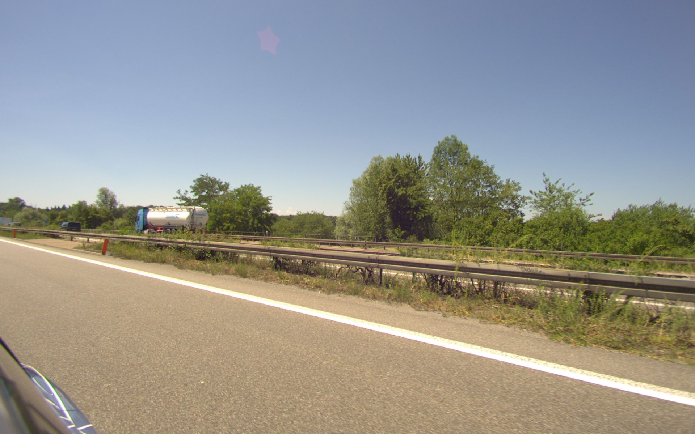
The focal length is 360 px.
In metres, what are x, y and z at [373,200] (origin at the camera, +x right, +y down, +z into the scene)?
(3.50, -1.60, 39.94)

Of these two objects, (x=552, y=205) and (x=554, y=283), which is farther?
(x=552, y=205)

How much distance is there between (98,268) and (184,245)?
3.15m

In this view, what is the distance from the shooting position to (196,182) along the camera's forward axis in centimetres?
6019

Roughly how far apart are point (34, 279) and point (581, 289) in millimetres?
11889

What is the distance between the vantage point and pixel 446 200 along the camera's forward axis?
112 feet

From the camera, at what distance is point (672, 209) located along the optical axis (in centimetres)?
2858

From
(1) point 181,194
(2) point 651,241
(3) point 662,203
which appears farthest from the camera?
(1) point 181,194

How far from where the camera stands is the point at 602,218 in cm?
2672

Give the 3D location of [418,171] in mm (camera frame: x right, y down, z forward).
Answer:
(8007, -4518, 37634)

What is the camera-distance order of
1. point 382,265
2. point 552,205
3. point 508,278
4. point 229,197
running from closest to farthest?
point 508,278, point 382,265, point 552,205, point 229,197

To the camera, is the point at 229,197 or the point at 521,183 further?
the point at 229,197

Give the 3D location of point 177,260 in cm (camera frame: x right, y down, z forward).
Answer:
(-613, 163, 1347)

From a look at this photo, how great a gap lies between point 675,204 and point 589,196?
5587 mm

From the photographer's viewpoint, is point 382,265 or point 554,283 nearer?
point 554,283

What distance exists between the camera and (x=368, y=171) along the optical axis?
4583cm

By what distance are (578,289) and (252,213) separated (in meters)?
50.2

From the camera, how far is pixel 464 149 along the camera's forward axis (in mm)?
34856

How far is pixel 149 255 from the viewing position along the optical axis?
44.8 ft

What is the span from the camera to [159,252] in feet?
45.4

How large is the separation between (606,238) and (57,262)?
2963cm

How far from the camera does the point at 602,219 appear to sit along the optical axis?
3013 centimetres

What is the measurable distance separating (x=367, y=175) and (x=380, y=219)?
32.2 feet
